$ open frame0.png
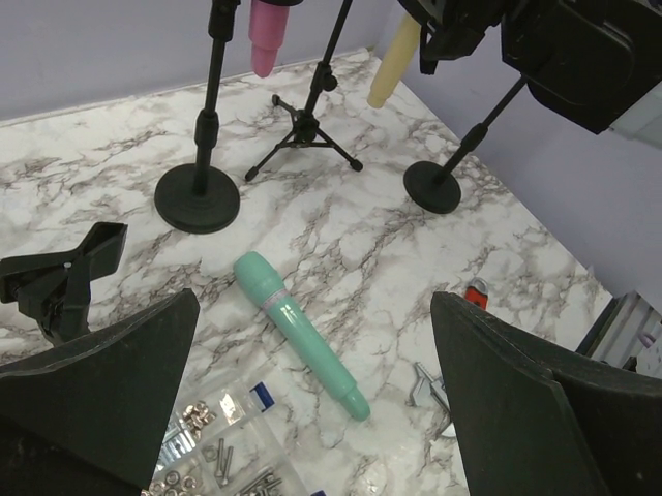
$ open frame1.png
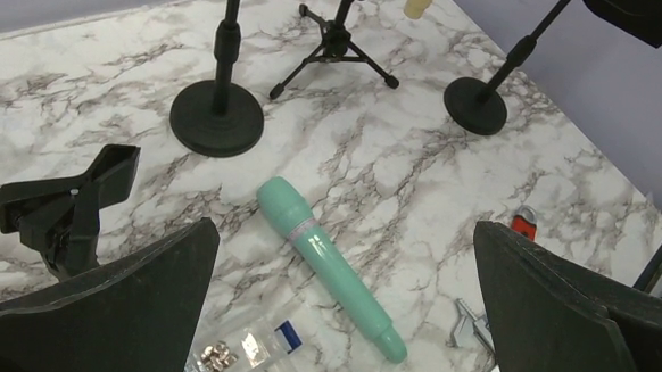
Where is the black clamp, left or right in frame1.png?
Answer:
left
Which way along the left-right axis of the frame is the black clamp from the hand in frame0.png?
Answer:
left
